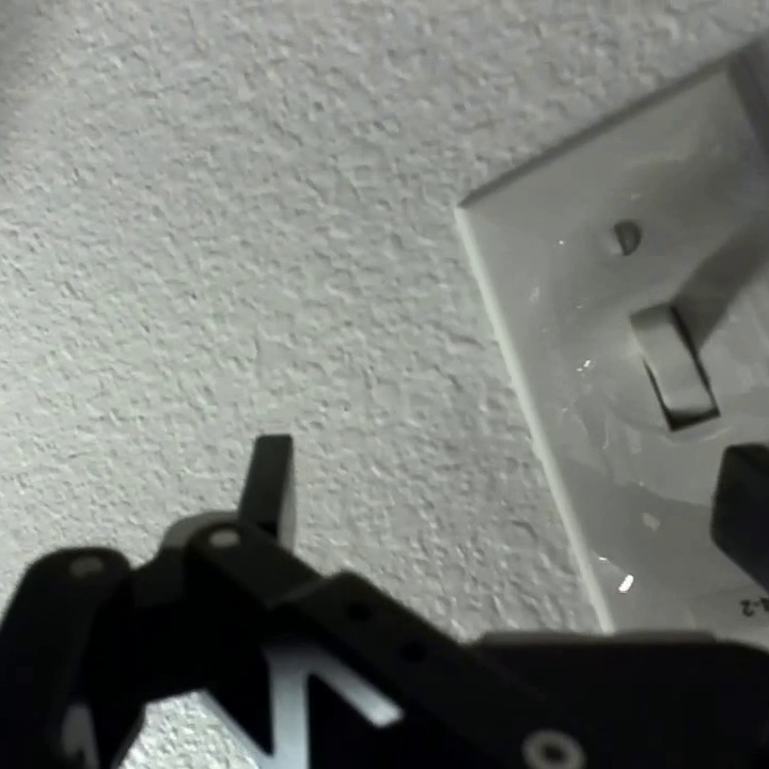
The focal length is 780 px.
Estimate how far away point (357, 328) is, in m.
0.213
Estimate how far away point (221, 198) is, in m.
0.240
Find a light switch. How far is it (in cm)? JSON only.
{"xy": [673, 363], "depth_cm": 16.5}
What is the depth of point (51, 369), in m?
0.280
